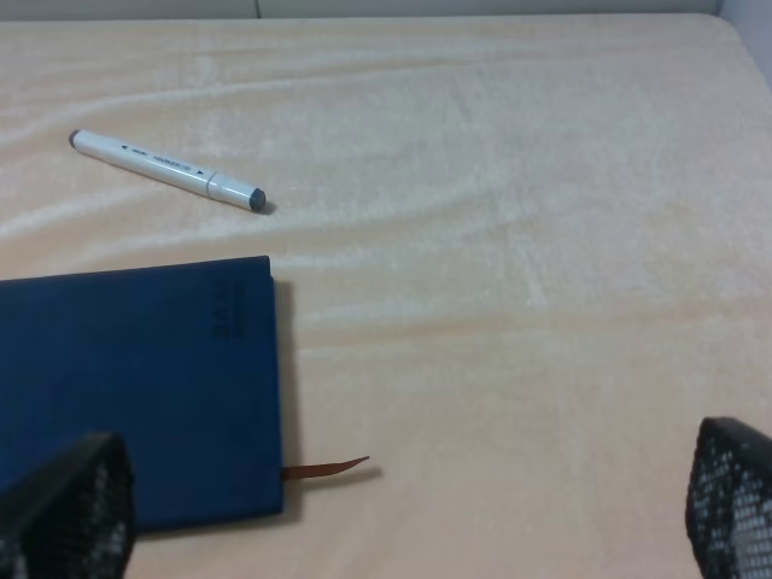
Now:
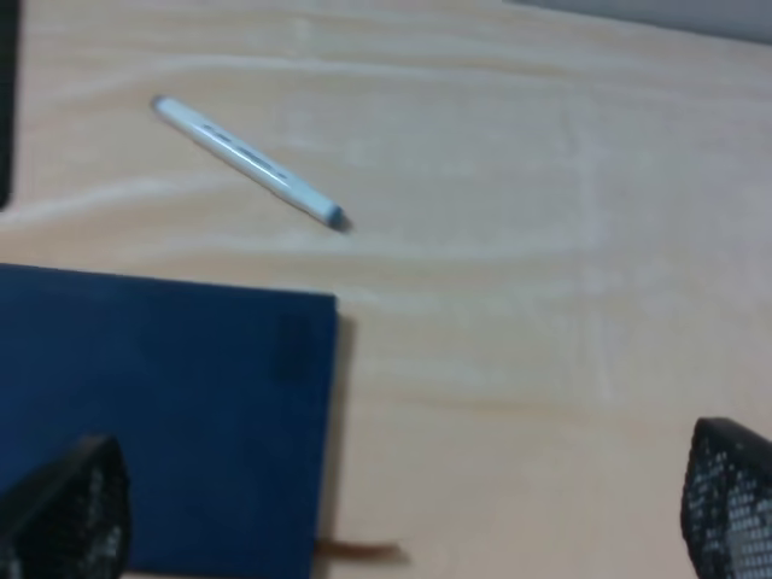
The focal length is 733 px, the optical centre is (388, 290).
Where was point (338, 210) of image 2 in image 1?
[259, 192]
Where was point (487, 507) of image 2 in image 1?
[450, 415]
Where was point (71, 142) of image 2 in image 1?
out of view
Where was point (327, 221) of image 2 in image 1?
[250, 204]
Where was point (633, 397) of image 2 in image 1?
[567, 299]
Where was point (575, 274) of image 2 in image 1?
[491, 210]
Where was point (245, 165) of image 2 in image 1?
[164, 172]
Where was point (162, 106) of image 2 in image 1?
[77, 138]
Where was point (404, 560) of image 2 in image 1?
[377, 473]
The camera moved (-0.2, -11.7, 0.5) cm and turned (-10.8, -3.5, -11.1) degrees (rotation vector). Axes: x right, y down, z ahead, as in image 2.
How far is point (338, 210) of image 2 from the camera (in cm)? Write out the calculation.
Match in image 1: (259, 192)
Lens distortion: small
With the camera's turn undone = (259, 192) rotated by (10.8, 3.5, 11.1) degrees = (335, 28)
Parallax in y = 28 - 210 = -182 px
Pixels from centre = 28 - 290 = -262 px
Depth = (focal length * move down - pixels from centre * move ahead) / parallax = (733 * (-11.7) - (-262) * 0.5) / (-182) = (-8576.1 - (-131)) / (-182) = -8445.1 / (-182) = 46.4 cm
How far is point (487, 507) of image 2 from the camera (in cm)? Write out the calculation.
Match in image 1: (450, 415)
Lens distortion: small
With the camera's turn undone = (450, 415) rotated by (10.8, 3.5, 11.1) degrees = (482, 291)
Parallax in y = 291 - 507 = -216 px
Pixels from centre = 291 - 290 = 1 px
Depth = (focal length * move down - pixels from centre * move ahead) / parallax = (733 * (-11.7) - 1 * 0.5) / (-216) = (-8576.1 - 0.5) / (-216) = -8576.6 / (-216) = 39.7 cm
